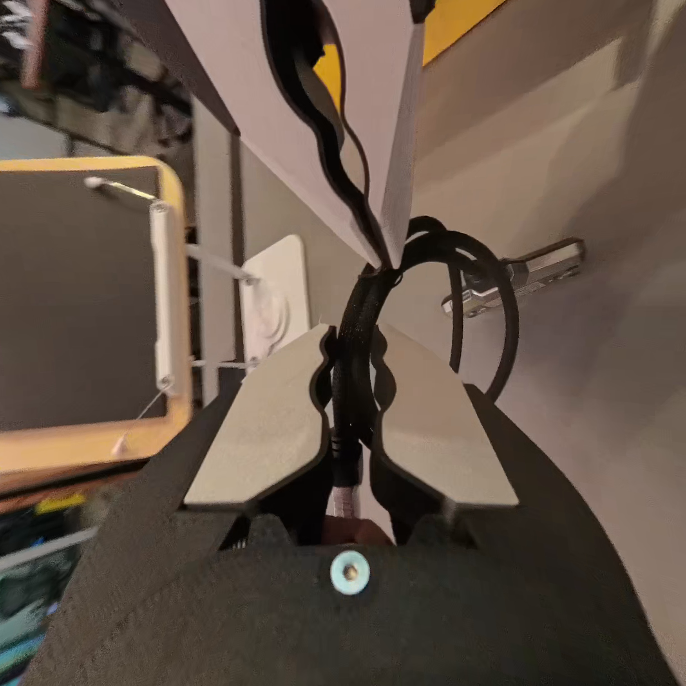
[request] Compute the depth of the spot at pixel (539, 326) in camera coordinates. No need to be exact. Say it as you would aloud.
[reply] twenty-six centimetres
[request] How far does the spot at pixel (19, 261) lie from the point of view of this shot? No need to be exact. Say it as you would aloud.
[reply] thirty-six centimetres
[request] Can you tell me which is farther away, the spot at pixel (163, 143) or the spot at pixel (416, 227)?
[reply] the spot at pixel (163, 143)
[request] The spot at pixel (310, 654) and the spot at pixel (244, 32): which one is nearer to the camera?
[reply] the spot at pixel (310, 654)
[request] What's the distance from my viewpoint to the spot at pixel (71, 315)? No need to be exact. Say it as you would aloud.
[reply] thirty-five centimetres
